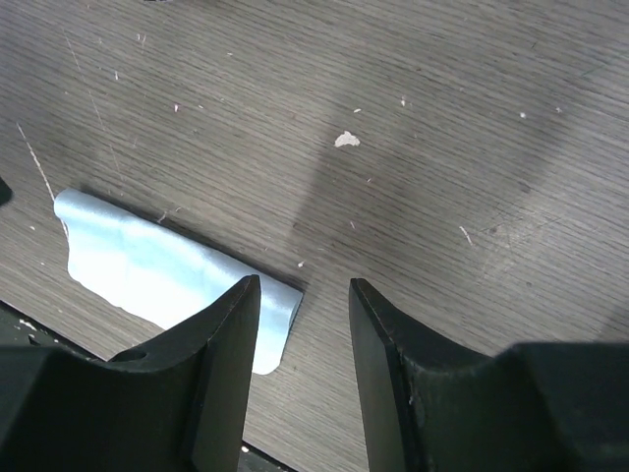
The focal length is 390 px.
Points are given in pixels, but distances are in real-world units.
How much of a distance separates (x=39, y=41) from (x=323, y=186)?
0.525 feet

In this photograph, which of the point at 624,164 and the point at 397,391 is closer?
the point at 397,391

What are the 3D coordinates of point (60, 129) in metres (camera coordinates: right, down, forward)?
(-0.132, -0.059, 0.203)

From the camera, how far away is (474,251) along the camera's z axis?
16.4cm

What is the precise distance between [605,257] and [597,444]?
0.154 m

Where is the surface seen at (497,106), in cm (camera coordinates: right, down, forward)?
(7.2, -5.1, 14.5)

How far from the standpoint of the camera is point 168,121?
0.184 meters

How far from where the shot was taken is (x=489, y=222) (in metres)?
0.159

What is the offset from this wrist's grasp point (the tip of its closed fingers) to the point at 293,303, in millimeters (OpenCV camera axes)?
(-5, 12, 35)

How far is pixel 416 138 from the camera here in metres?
0.156

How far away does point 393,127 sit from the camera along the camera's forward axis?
158 mm

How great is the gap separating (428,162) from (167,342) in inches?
4.79

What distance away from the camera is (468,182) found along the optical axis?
15.6 cm

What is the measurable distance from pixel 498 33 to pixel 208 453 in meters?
0.159

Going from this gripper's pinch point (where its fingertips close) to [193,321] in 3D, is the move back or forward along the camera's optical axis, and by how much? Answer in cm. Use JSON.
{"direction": "back", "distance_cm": 5.1}

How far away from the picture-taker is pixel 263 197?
18.3 centimetres

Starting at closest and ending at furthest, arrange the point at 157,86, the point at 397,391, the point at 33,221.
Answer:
the point at 397,391
the point at 157,86
the point at 33,221

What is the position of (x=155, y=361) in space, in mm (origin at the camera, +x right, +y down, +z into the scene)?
(-28, 22, 69)

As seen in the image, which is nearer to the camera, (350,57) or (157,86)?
(350,57)

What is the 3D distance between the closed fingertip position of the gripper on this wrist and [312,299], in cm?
4.5

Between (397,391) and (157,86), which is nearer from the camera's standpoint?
(397,391)

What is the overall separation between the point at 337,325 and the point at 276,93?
0.113 metres

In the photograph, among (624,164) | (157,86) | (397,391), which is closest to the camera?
(397,391)

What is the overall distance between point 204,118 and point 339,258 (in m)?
0.090

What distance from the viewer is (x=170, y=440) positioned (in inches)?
2.42

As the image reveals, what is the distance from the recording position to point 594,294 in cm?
15.6

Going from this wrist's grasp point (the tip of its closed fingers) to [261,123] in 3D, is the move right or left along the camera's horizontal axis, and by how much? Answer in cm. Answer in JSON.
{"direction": "left", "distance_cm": 1.9}
